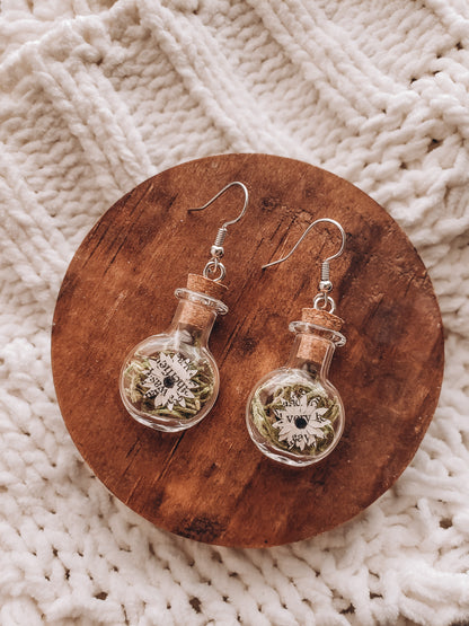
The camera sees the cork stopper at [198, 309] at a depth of 8.7 inches.
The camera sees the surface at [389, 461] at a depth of 8.8 inches.
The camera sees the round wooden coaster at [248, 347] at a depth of 9.0 inches.
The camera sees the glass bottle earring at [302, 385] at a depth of 8.5 inches.
